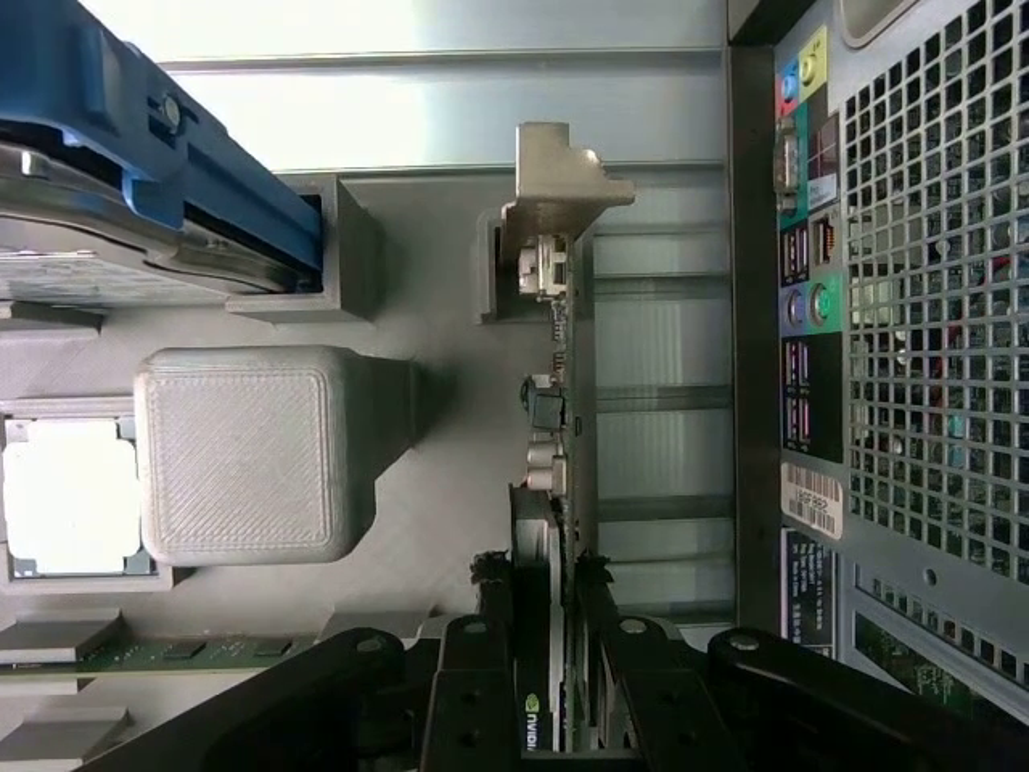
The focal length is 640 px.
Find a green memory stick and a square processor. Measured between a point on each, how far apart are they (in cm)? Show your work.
Green memory stick: at (163, 652), depth ≈ 20.7 cm
Square processor: at (65, 491), depth ≈ 20.3 cm
Difference across the image ≈ 6.1 cm
Depth difference = 20.7 - 20.3 = 0.4 cm
Distance = √(difference across the image² + depth difference²) = √(6.1² + 0.4²) = 6.1 cm
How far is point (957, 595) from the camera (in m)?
0.132
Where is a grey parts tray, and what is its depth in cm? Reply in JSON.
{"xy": [436, 467], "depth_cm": 22.2}
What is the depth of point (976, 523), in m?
0.127
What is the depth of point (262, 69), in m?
0.219
